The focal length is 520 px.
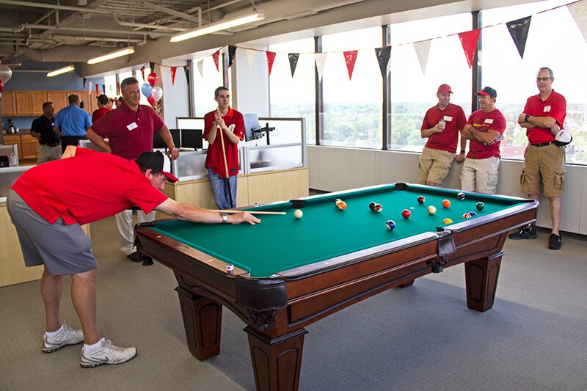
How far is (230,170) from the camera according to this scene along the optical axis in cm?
513

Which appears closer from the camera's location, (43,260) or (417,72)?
(43,260)

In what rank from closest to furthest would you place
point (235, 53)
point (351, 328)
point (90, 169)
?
point (90, 169) → point (351, 328) → point (235, 53)

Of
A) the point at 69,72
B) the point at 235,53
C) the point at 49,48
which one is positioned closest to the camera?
the point at 235,53

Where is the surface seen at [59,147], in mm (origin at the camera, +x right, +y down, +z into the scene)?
(-3750, -763, 8359)

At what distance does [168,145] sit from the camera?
15.9 feet

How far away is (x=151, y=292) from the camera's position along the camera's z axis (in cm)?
384

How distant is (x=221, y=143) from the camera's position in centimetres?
502

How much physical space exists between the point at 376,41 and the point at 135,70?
826cm

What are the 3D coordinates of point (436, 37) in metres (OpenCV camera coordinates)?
(1.75, -1.94, 6.38)

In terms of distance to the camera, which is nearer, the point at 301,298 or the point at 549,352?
the point at 301,298

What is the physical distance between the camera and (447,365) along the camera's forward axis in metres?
2.70

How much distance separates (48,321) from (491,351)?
8.08 feet

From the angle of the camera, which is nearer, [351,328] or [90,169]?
[90,169]

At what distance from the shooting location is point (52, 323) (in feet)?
9.63

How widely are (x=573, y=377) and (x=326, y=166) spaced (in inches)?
220

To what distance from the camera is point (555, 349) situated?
2852 mm

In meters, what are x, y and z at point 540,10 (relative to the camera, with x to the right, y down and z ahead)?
(2.59, -1.94, 5.48)

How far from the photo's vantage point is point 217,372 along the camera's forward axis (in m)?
2.69

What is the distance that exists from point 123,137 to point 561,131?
154 inches

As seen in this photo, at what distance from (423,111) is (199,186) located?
314 cm

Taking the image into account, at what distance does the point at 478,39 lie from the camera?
5.62 metres

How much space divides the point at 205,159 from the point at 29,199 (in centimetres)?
276
